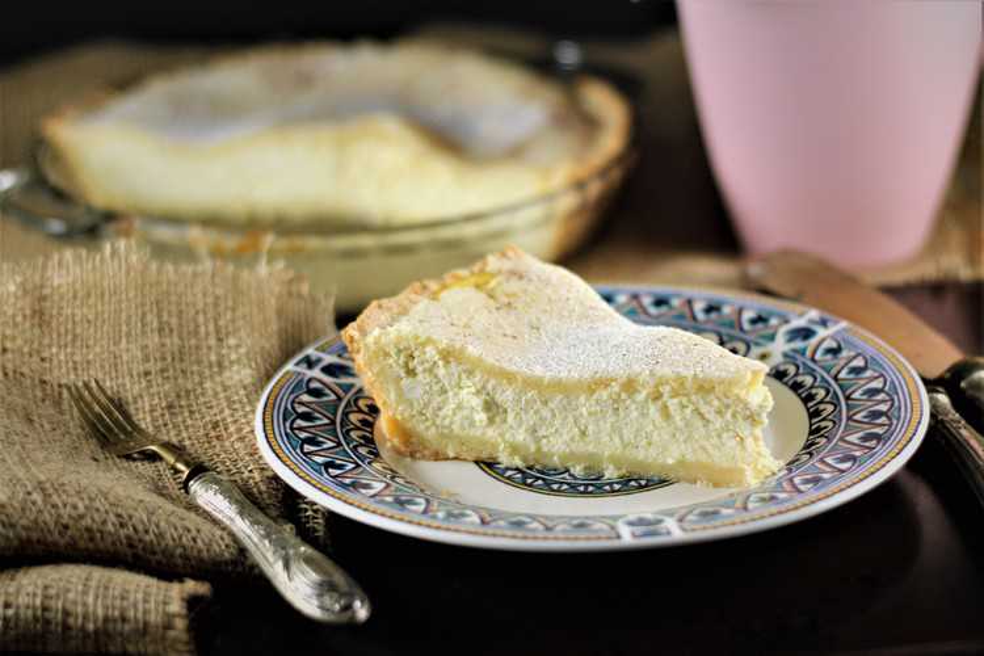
> Check which is bigger: the decorative ceramic plate at (566,508) or the slice of ricotta pie at (555,378).
the decorative ceramic plate
> Give me a length estimate for the whole pie at (337,137).
248 mm
> Is the whole pie at (337,137) or the decorative ceramic plate at (566,508) the nearer one?
the decorative ceramic plate
> Tell me the distance between the decorative ceramic plate at (566,508) and the slice of ricotta pie at (555,378).
42 mm
